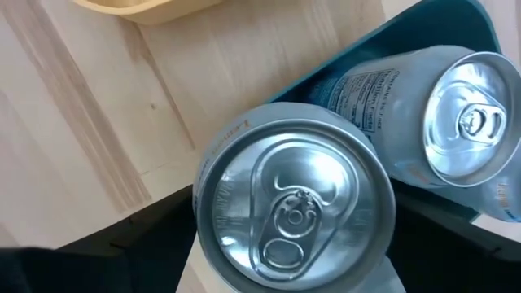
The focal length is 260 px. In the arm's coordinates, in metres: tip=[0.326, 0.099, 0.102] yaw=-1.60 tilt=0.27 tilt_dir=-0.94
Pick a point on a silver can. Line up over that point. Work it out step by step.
Silver can: pixel (294, 212)
Spot straight below the gripper: (285, 193)
Error right in the image ≈ -0.006 m, after correcting for the viewing angle (in raw pixels, the point is right of the landing spot)
Error up in the image ≈ 0.006 m, after correcting for the viewing angle (in raw pixels, the point is below the landing spot)
Image right, in the arm's axes = (cos(yaw), sin(yaw)) = (cos(-1.60), sin(-1.60)) = (-0.029, -1.000)
Image up, in the arm's axes = (-sin(yaw), cos(yaw)) = (1.000, -0.029)
Move = error right · image right + error up · image up = -0.006 · (-0.029, -1.000) + 0.006 · (1.000, -0.029) = (0.006, 0.006) m
Target = tip + move = (0.326, 0.099) + (0.006, 0.006) = (0.332, 0.105) m
Length of the move = √(0.006² + 0.006²) = 0.008 m
Lined up already (within 0.02 m)? 0.008 < 0.02, so yes
